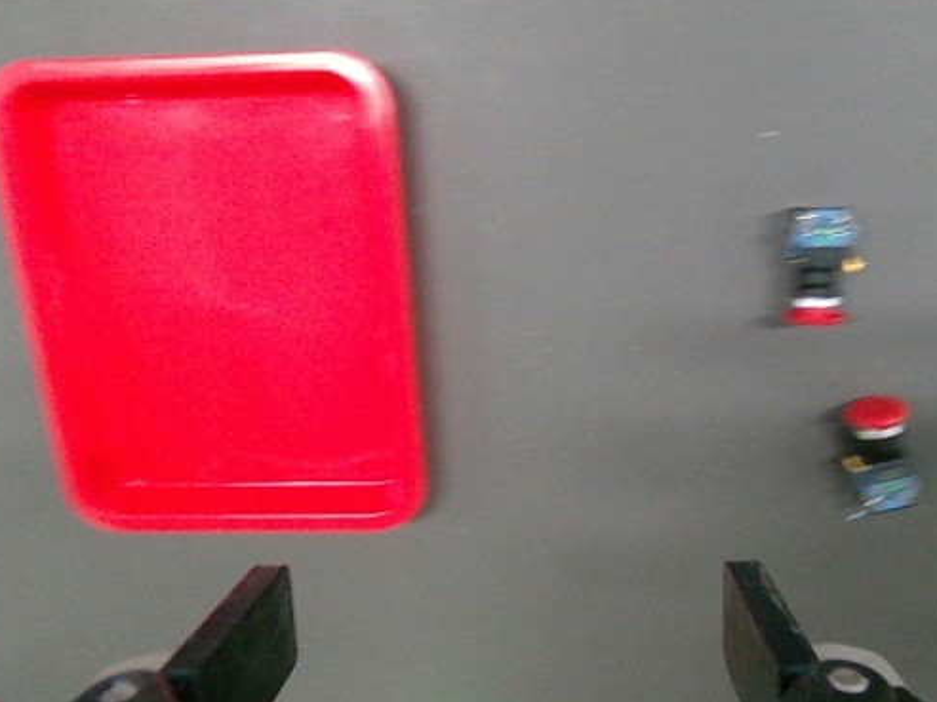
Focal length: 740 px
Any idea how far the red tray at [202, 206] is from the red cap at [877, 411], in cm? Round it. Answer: About 49 centimeters.
